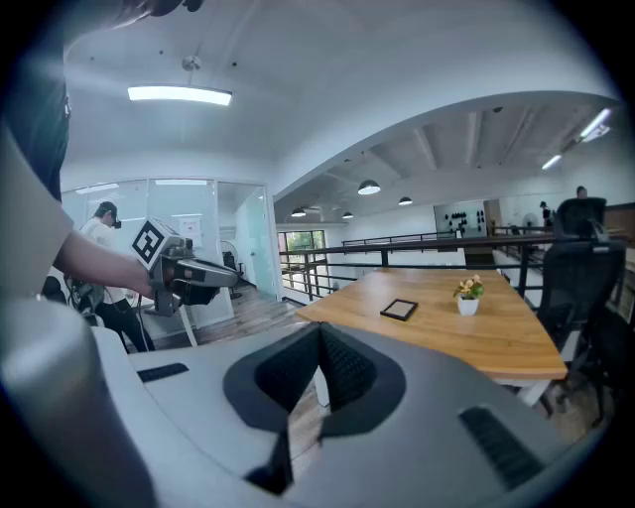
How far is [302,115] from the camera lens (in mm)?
2012

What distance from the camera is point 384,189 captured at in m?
5.502

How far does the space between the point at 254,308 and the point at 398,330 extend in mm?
2777

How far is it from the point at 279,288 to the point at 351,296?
2285 millimetres

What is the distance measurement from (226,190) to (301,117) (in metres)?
1.887

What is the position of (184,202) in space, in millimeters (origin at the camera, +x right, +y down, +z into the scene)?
(-2109, -712, 1810)

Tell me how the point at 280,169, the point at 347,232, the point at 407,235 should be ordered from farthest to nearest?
the point at 347,232 > the point at 407,235 > the point at 280,169

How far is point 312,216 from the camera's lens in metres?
5.737

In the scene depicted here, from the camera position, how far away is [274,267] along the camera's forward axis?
2782 millimetres

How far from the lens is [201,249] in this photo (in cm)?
198.2

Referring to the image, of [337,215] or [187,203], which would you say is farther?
[337,215]

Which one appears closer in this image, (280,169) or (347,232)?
(280,169)

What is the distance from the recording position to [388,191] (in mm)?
5505

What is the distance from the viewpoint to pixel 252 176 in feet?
8.214

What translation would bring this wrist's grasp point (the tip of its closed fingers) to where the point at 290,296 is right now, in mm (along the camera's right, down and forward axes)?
(-578, 895, 2771)

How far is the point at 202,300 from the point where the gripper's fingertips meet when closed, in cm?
24.5

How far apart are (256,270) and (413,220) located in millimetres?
5862

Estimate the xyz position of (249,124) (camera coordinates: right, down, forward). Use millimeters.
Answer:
(-1221, -2165, 2030)

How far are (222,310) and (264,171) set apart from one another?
2.656 meters

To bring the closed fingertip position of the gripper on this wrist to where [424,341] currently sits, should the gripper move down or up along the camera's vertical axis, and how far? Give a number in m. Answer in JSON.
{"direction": "down", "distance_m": 0.231}

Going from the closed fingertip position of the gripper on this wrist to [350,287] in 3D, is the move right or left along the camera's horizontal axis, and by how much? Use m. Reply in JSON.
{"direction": "right", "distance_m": 0.212}

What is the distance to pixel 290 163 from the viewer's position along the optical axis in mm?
2435

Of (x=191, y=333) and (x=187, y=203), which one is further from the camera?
(x=187, y=203)

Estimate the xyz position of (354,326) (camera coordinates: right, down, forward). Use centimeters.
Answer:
(13.2, 29.6, 52.0)

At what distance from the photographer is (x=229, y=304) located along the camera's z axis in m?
2.229

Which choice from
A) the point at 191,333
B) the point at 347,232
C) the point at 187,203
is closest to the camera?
the point at 191,333

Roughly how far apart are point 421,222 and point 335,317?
20.358 ft
